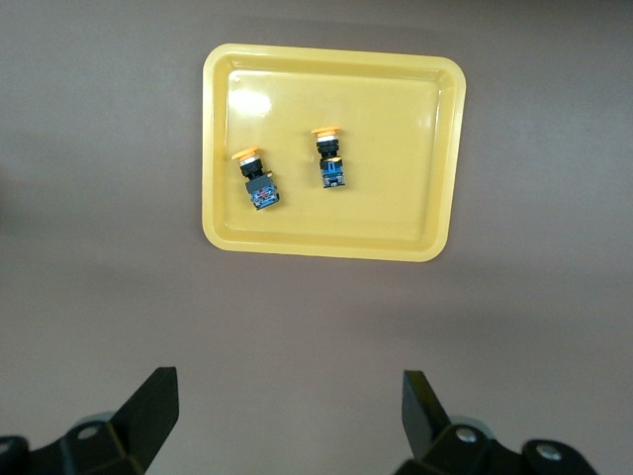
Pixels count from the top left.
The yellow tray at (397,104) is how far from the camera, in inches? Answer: About 20 inches
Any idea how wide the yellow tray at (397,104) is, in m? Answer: About 0.34 metres
